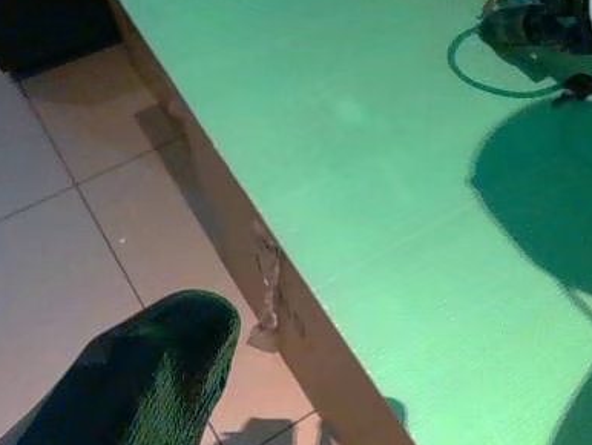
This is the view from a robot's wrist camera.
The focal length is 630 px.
Q1. What's the depth of point x=267, y=160 in this frame? Answer in cm. Spell it out.
A1. Forty centimetres

Q2. From point x=371, y=177, how far is point x=267, y=160? Answer in cm. Spell it out.
A2. Seven centimetres

Q3. Of point x=554, y=258 and point x=57, y=177, which sits deeper in the scene?
A3. Point x=57, y=177

Q4. Point x=190, y=227 and point x=267, y=240: which one is nearer to the camera?
A4. Point x=267, y=240

Q5. Depth estimate for point x=529, y=206, please. Answer in cm. Spell it out.
A5. Thirty-eight centimetres

Q6. Tell me the distance from the viewpoint to point x=371, y=177. Answer in cm. Spell it out.
A6. Thirty-nine centimetres

Q7. So how far is point x=554, y=258 from point x=57, y=177? Answer in cm. Spell it out.
A7. Eighty-six centimetres

